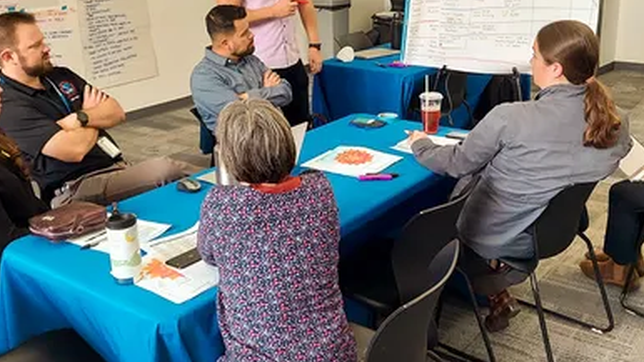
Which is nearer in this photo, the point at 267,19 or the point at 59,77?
the point at 59,77

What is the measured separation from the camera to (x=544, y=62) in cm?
197

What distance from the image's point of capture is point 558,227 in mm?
2025

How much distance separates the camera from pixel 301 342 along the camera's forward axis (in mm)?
1337

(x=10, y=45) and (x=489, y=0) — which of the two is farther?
(x=489, y=0)

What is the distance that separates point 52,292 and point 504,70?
2124 millimetres

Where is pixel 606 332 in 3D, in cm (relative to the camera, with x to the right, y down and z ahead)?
(102, 54, 239)

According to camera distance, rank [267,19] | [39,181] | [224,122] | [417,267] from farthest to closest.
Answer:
[267,19]
[39,181]
[417,267]
[224,122]

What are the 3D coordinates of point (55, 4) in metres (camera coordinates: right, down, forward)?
(-1.84, -1.23, 4.70)

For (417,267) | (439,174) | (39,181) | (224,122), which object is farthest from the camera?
(39,181)

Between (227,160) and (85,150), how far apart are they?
4.32 feet

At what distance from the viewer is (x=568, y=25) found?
1.95m

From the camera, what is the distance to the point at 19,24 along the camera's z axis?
2367 millimetres

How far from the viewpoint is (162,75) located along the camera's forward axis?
5551 mm

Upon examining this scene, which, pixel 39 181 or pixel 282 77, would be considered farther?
pixel 282 77

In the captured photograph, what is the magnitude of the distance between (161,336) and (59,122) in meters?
1.34

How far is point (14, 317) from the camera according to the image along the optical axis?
172 centimetres

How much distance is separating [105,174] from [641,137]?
12.0ft

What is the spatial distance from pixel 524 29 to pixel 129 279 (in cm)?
214

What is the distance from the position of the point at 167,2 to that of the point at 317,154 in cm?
362

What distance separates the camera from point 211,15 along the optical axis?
9.11 feet

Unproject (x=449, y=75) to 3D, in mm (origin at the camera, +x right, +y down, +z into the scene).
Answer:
(727, -599, 3795)

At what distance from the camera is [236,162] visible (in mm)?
1360
